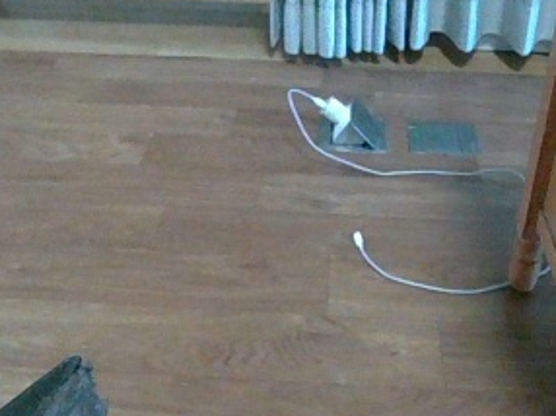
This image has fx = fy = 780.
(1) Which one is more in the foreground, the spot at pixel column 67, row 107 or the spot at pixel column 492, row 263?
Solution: the spot at pixel column 492, row 263
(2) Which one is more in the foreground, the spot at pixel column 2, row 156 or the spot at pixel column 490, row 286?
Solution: the spot at pixel column 490, row 286
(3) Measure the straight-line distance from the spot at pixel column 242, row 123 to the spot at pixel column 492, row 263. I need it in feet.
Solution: around 1.8 ft
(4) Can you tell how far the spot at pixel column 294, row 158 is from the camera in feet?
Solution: around 4.2 ft
